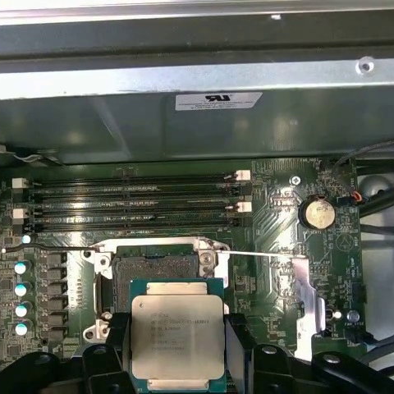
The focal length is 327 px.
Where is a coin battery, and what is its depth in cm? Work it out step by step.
Position in the image: (318, 212)
Edges: (298, 212), (335, 212)
Apparent size = 335 - 298 = 37 px
Physical size: about 2.4 cm
Distance from the camera = focal length * physical size / apparent size = 327 * 2.4 / 37 = 21.2 cm
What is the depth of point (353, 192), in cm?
20.8
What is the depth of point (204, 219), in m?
0.225
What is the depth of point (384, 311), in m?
0.234
